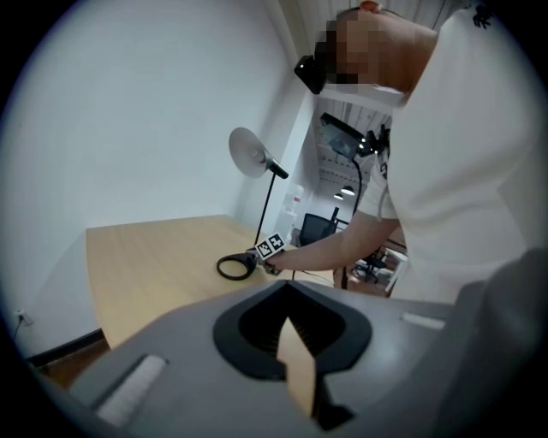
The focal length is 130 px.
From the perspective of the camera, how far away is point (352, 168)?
11.347ft

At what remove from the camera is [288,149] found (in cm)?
122.5

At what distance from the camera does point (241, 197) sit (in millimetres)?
1229

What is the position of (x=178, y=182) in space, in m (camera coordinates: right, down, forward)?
(-0.543, -0.201, 0.610)

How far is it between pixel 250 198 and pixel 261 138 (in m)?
0.604

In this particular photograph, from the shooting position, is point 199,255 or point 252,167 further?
point 199,255

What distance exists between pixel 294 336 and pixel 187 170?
887mm

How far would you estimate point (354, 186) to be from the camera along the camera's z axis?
138.86 inches

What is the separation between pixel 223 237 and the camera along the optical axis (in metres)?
0.698

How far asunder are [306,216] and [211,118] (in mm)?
1331

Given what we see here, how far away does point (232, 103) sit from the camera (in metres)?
0.666

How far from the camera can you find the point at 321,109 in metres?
1.883

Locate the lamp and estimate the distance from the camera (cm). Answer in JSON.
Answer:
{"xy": [249, 152], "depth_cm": 32.4}

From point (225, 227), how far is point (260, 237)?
0.833ft

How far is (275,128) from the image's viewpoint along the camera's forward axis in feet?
3.813

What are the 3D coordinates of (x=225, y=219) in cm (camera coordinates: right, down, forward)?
(-40.4, 0.8, 100.1)

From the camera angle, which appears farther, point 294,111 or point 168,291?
point 294,111

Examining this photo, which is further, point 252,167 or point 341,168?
point 341,168
